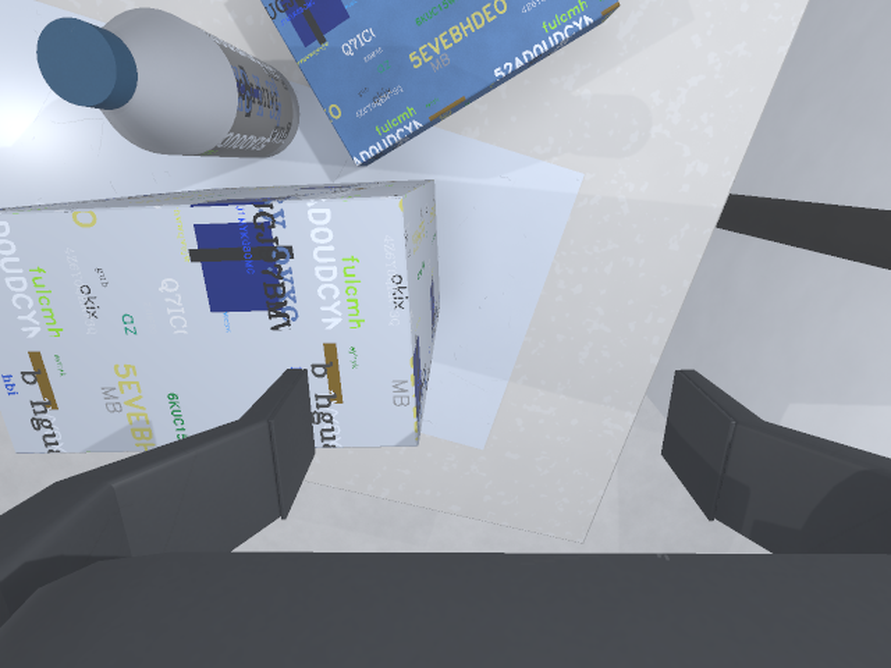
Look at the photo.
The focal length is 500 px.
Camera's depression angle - 71 degrees
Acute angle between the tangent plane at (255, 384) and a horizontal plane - 0 degrees
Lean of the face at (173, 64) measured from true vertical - 29 degrees
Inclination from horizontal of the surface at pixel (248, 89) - 90 degrees
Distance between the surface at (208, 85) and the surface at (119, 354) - 0.131 m
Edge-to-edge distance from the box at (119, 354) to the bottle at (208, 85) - 0.020 m
